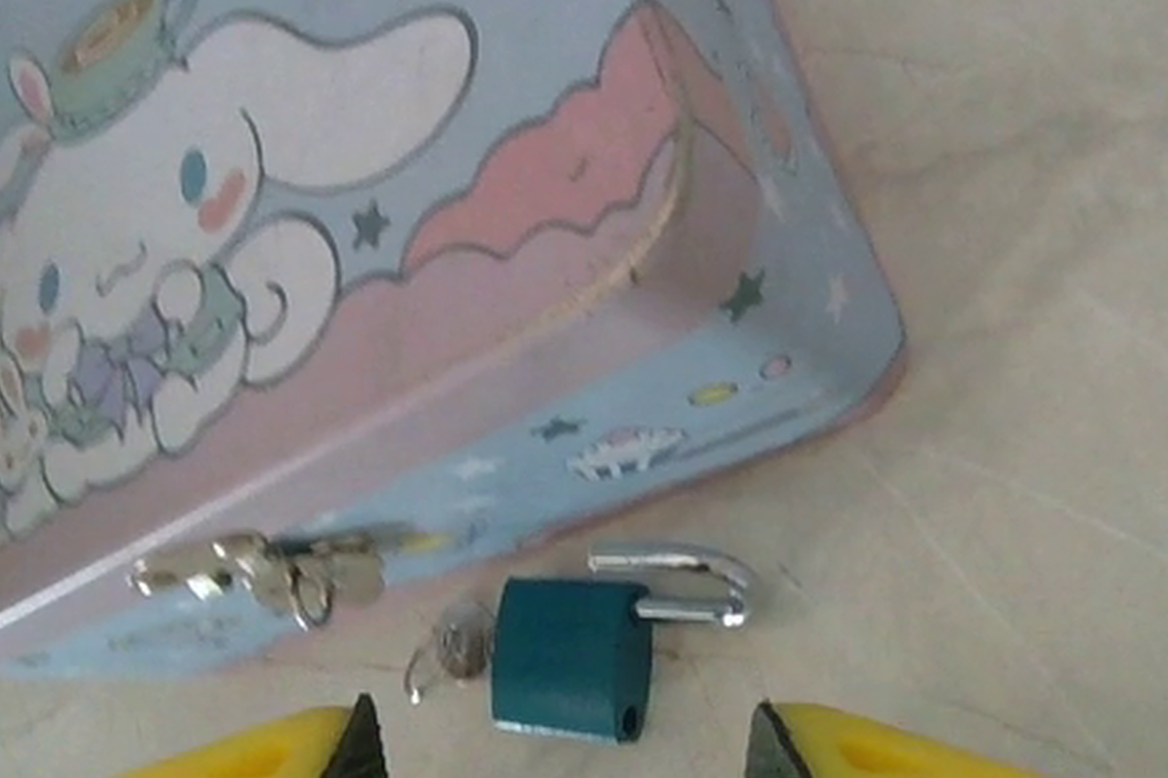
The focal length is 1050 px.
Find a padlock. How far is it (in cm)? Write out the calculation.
Position in the image: (570, 661)
Opposite edges: (622, 546), (622, 741)
Size in pixels = 741 - 546 = 195 px
Physical size ≈ 3.1 cm
Distance = focal length · physical size / size in pixels = 1050 · 3.1 / 195 = 16.7 cm
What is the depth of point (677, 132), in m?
0.10
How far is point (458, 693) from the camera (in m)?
0.19
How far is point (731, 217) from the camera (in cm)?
10.6
